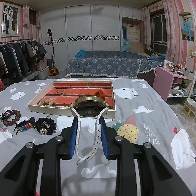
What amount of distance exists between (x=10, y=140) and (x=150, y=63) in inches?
78.81

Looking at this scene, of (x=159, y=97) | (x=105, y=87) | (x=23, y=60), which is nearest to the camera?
(x=159, y=97)

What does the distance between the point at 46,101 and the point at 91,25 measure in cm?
347.1

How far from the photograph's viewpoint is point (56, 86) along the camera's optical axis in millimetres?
512

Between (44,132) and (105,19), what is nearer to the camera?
(44,132)

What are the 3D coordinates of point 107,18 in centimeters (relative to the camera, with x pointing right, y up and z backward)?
(43.7, 277.5, -256.5)

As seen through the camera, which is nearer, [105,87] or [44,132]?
[44,132]

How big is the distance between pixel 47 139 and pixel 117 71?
156.4 centimetres

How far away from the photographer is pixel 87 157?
0.088m

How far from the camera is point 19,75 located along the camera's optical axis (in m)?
1.404

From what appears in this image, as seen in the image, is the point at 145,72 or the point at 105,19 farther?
the point at 105,19

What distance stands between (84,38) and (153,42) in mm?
2488

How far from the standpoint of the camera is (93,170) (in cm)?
16.2

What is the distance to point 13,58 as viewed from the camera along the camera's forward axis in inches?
46.40

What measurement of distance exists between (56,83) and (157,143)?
53.8 centimetres

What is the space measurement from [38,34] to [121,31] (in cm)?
310.8

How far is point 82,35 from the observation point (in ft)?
9.490

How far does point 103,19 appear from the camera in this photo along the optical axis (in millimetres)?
2599

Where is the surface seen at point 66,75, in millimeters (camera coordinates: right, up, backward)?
(-533, 379, -1562)

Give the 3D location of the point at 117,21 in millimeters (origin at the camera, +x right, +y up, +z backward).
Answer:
(797, 2693, -2628)

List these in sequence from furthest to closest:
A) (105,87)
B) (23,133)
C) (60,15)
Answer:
(60,15), (105,87), (23,133)

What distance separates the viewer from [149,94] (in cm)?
41.9

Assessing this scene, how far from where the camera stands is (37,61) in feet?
6.852
